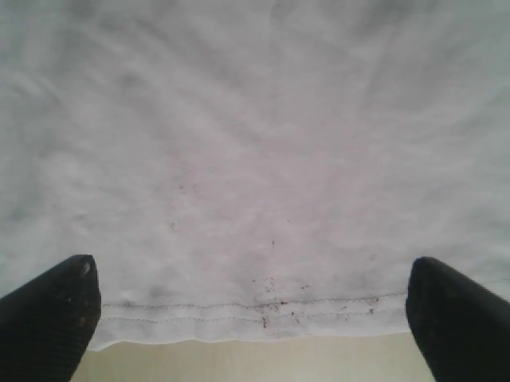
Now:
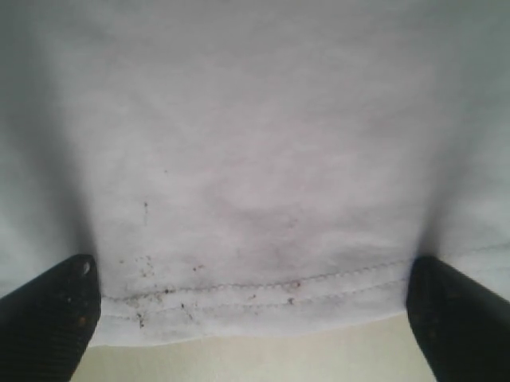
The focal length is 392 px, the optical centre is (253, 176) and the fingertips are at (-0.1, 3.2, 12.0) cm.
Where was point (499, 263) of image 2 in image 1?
out of view
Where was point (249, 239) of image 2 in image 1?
[343, 267]
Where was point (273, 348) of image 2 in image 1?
[356, 346]
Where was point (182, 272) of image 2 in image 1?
[294, 290]
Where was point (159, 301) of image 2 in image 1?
[276, 310]
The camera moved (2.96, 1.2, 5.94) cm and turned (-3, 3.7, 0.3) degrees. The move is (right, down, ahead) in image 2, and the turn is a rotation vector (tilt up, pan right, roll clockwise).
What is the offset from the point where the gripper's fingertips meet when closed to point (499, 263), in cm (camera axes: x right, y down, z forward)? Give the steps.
In image 1: out of view, so can't triangulate
Depth: about 11.9 cm
Right of the camera = (x - centre x) * depth / focal length = (499 - 253) * 11.9 / 392 = 7.5 cm
Down from the camera = (y - centre y) * depth / focal length = (263 - 176) * 11.9 / 392 = 2.6 cm
From the fingertips = (right, down, depth) - fingertips = (7.5, 2.6, 11.9) - (-0.1, 3.2, 12.0) = (7.6, -0.6, -0.1) cm
Between the fingers? no
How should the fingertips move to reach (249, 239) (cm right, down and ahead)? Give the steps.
In image 1: (343, 267)
Lens distortion: small
Without the rotation = (343, 267) rotated by (3, -3.7, -0.3) degrees = (316, 244)
Parallax in x = 316 - 249 = 67 px
Pixels from centre = 316 - 253 = 63 px
Depth = (focal length * move right - pixels from centre * move ahead) / parallax = (392 * 2.96 - 63 * 5.94) / 67 = (1160.32 - 374.22) / 67 = 786.1 / 67 = 11.7 cm
Right of the camera = (x - centre x) * depth / focal length = (249 - 253) * 11.7 / 392 = -0.1 cm
Down from the camera = (y - centre y) * depth / focal length = (239 - 176) * 11.7 / 392 = 1.9 cm
From the fingertips = (right, down, depth) - fingertips = (-0.1, 1.9, 11.7) - (-0.1, 3.2, 12.0) = (0.0, -1.3, -0.3) cm
Between the fingers? maybe
